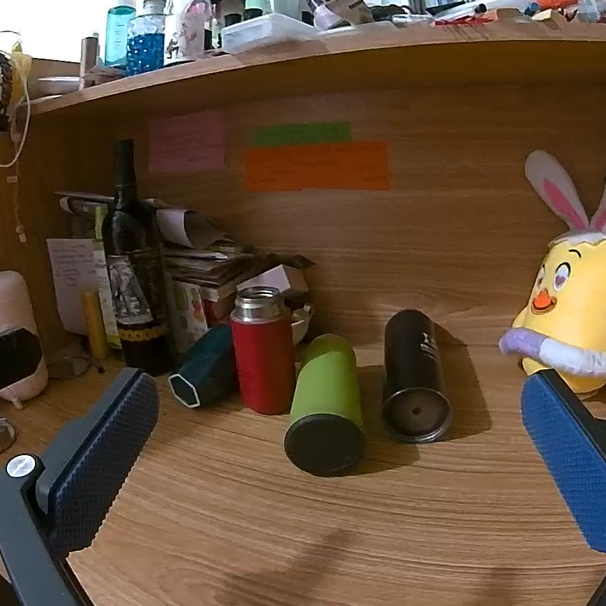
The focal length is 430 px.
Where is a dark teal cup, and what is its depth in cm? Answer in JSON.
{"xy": [205, 366], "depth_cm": 42.9}
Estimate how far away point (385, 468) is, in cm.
33.8
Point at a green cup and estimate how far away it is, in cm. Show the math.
Position in the image: (327, 405)
Opposite edges: (290, 411), (360, 401)
Apparent span = √((360 - 290)² + (411 - 401)²) = 71 px
Real span ≈ 6.0 cm
Depth = focal length × real span / apparent span = 430 × 6.0 / 71 = 36.3 cm
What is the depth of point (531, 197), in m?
0.500
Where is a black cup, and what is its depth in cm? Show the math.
Position in the image: (415, 377)
Opposite edges: (385, 376), (442, 376)
Apparent span = 442 - 385 = 57 px
Real span ≈ 5.5 cm
Depth = focal length × real span / apparent span = 430 × 5.5 / 57 = 41.5 cm
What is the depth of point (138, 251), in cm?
47.0
